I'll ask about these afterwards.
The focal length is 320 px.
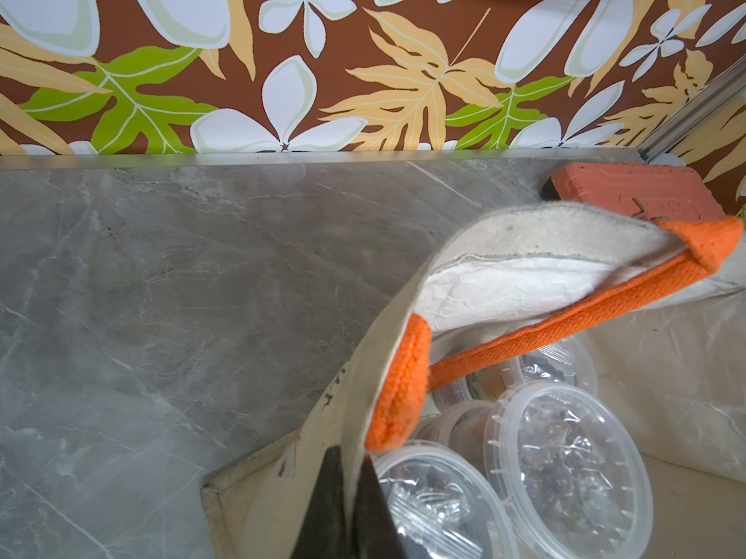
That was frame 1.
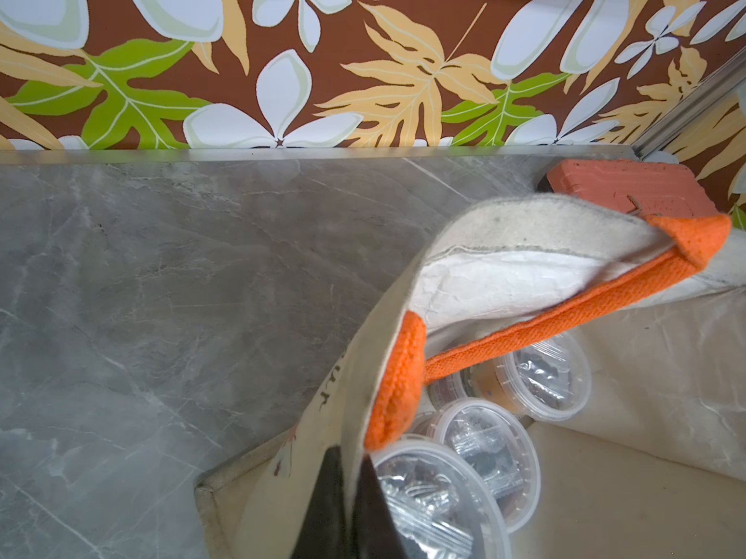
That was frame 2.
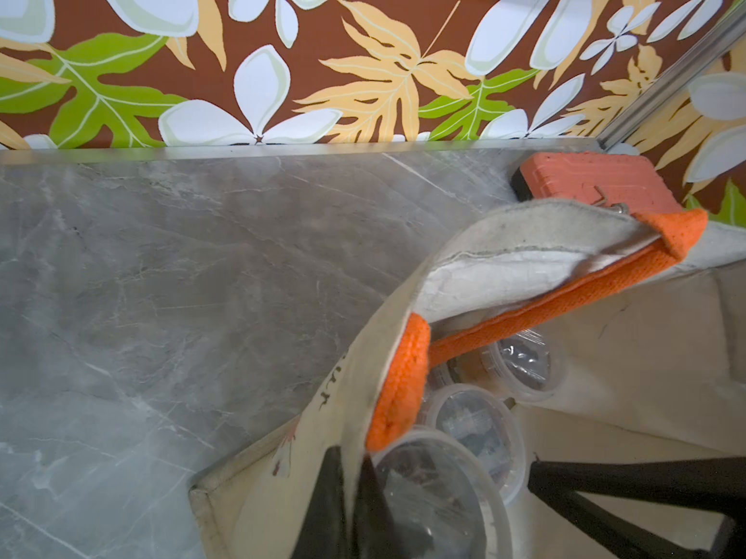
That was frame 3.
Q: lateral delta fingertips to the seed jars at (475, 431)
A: Right: 8.4 centimetres
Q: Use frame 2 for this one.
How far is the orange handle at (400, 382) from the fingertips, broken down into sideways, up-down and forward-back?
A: Right: 1.4 centimetres, then up: 2.9 centimetres, then forward: 0.3 centimetres
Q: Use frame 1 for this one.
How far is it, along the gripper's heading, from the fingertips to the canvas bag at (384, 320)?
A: 2.2 centimetres
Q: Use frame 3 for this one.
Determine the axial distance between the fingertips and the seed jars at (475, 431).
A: 8.4 centimetres
